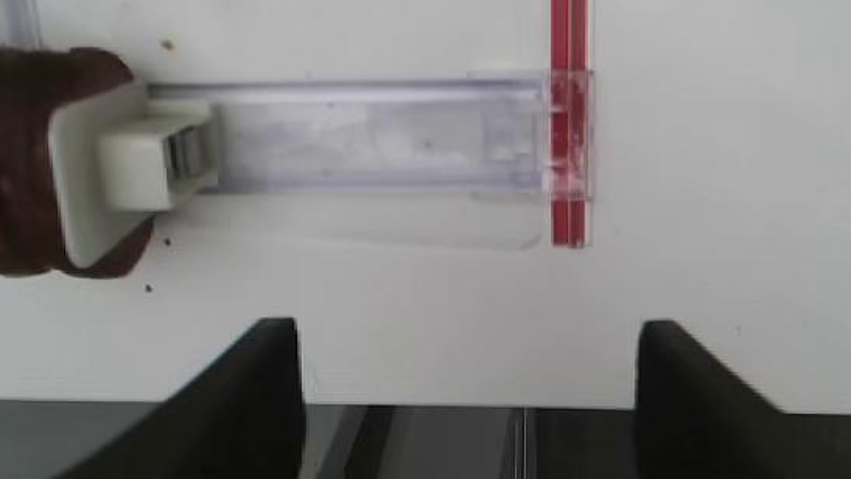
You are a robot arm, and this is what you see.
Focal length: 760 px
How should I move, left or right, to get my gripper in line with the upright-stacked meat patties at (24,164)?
left

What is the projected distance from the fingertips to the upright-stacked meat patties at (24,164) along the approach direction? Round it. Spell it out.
seven centimetres

